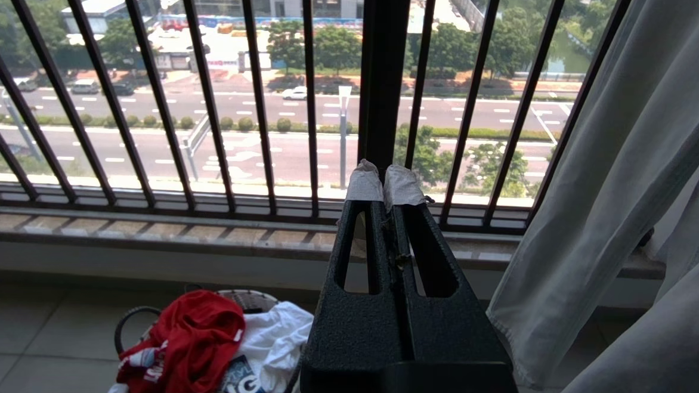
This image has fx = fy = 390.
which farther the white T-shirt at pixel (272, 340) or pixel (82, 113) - pixel (82, 113)
